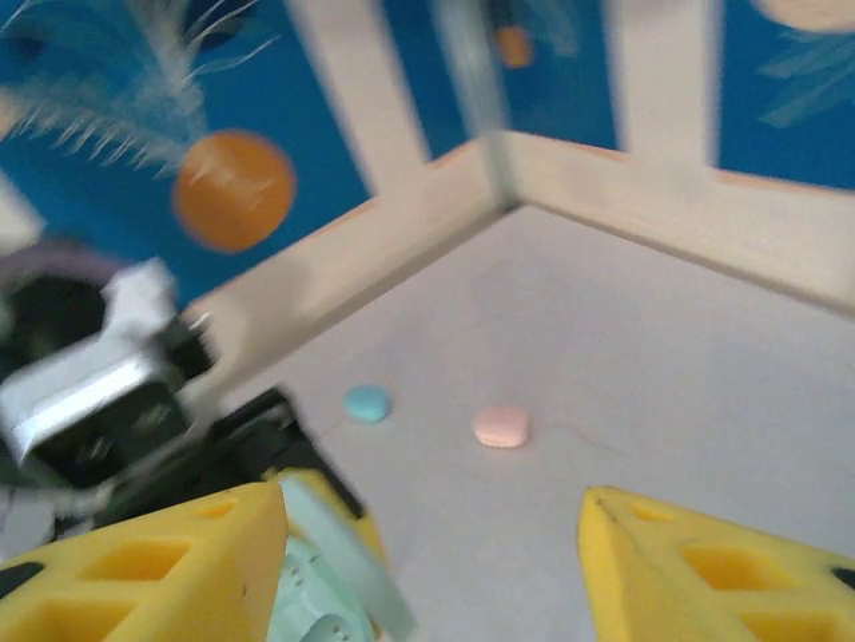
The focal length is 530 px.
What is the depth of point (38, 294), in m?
0.215
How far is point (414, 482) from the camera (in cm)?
55.6
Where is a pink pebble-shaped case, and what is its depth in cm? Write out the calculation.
Position in the image: (500, 427)
Edge pixels: (473, 426), (528, 426)
Size in pixels = 528 - 473 = 55 px
Actual size ≈ 5.8 cm
Distance = focal length · actual size / size in pixels = 530 · 5.8 / 55 = 55.9 cm
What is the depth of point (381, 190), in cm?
85.0
